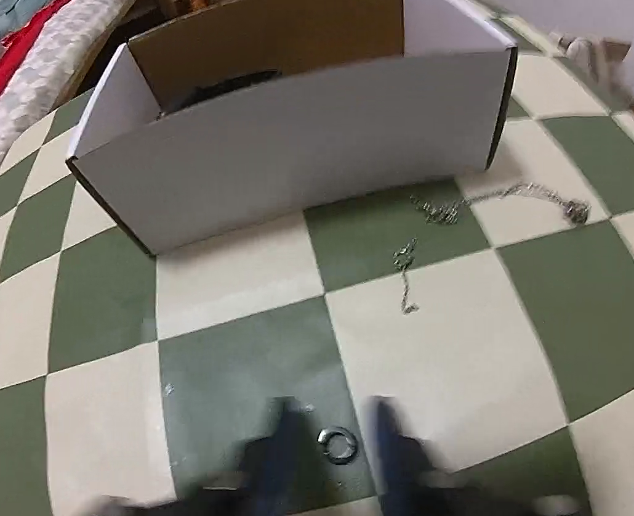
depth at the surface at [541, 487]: 10 cm
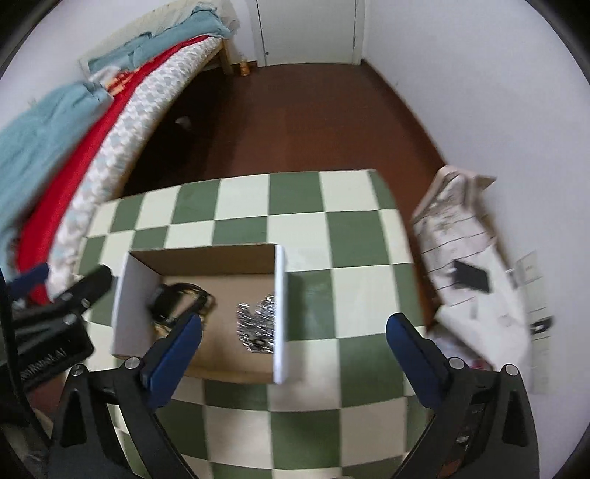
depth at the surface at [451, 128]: 72 cm
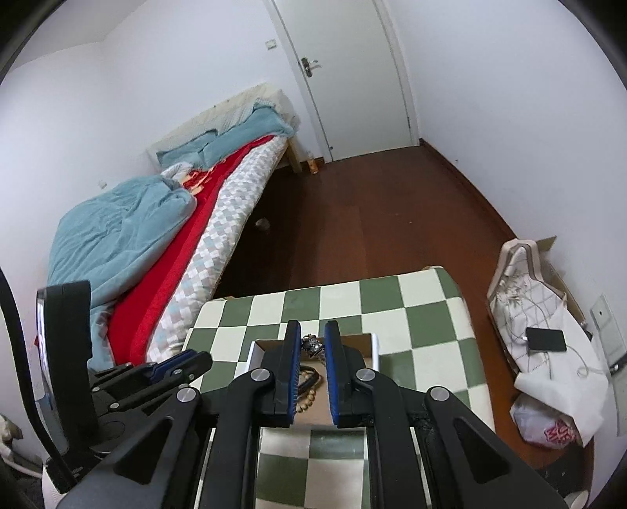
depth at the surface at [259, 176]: 119 cm
